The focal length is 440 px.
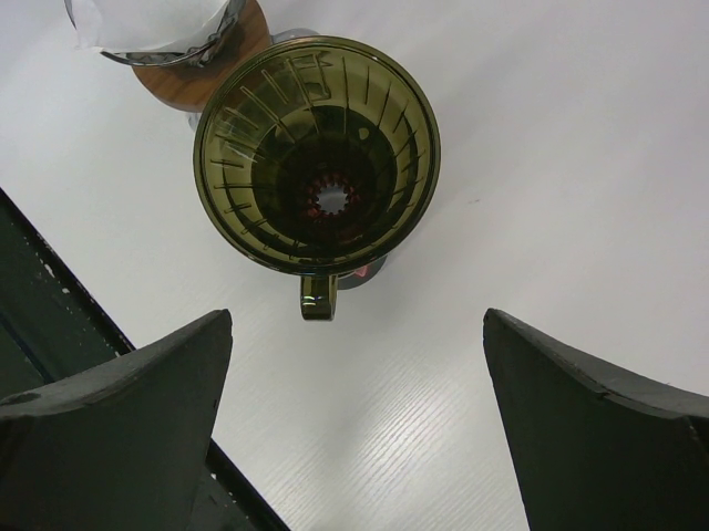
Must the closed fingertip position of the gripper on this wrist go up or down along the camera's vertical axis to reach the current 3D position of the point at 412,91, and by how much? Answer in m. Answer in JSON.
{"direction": "up", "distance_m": 0.093}

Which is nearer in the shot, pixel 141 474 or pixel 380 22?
pixel 141 474

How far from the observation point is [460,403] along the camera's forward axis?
14.64 inches

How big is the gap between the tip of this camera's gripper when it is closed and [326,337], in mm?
236

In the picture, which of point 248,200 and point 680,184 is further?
point 680,184

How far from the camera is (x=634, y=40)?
0.406 meters

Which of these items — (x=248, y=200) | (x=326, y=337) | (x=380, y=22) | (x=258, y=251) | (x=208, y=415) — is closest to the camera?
(x=208, y=415)

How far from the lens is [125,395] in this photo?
0.082 meters

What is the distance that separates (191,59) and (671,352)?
43.5cm

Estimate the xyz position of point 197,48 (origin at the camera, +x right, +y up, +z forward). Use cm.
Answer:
(-8.9, 12.2, 23.7)

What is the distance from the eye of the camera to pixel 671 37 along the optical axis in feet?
1.333

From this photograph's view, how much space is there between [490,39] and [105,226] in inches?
15.76

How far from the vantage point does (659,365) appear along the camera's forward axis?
1.221 ft

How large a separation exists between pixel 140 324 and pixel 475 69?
388 mm

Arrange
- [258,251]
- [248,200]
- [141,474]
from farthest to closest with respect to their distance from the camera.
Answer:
[248,200]
[258,251]
[141,474]

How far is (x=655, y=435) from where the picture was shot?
0.062 meters

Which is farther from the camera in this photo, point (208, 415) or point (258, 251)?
point (258, 251)

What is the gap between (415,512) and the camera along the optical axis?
14.28 inches

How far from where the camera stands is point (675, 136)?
1.297 ft

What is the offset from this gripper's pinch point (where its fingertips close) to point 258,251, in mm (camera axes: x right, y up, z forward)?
(-41, 24, 34)

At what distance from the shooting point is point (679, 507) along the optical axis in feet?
0.204

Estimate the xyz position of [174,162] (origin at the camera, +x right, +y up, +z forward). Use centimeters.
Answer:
(-17.2, 9.9, 40.0)

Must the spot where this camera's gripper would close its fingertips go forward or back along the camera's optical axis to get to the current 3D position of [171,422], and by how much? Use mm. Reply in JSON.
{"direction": "back", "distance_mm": 48}

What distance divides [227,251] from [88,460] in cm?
33.1

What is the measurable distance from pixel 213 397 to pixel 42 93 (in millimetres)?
436

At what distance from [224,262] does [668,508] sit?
368 millimetres

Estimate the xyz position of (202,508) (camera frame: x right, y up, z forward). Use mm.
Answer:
(-133, -203, 364)
